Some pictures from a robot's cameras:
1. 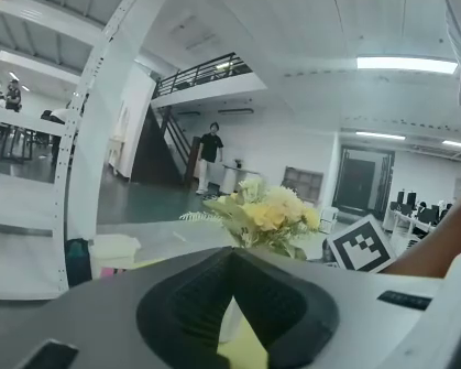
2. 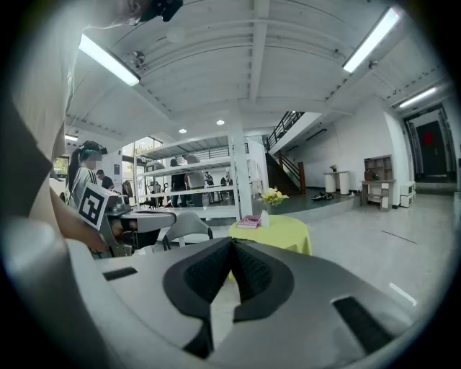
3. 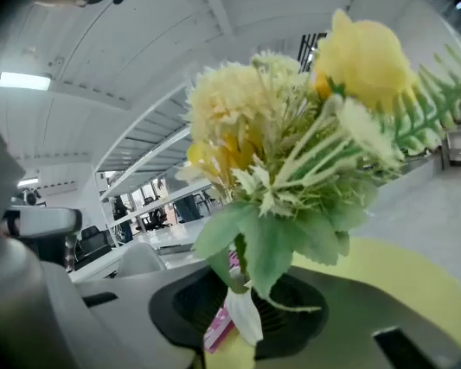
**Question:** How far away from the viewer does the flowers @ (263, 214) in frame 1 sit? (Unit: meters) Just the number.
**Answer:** 0.26

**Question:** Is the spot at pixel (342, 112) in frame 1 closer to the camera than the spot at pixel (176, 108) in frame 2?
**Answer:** no

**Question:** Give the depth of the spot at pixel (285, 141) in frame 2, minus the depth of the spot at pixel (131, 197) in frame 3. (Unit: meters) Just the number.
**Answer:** 2.74

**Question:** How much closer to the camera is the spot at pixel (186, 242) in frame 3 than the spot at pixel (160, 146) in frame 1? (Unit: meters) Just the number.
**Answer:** 3.50

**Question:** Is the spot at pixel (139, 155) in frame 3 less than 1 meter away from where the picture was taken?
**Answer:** no

